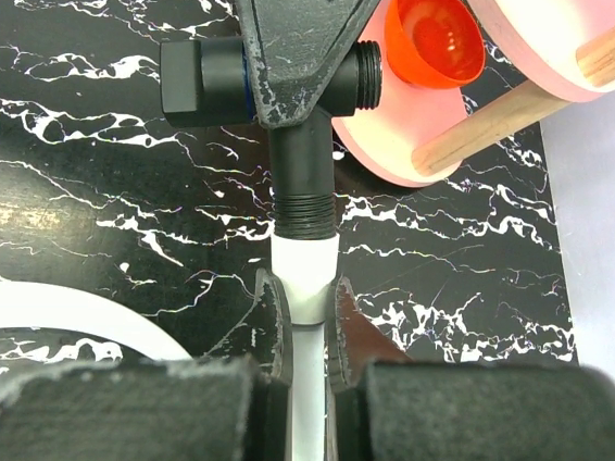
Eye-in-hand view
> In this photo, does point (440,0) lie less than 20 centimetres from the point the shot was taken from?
no
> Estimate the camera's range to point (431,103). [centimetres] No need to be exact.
45 centimetres
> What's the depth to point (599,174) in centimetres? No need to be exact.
51 centimetres
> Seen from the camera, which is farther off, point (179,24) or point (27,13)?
point (179,24)
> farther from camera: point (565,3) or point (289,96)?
point (565,3)
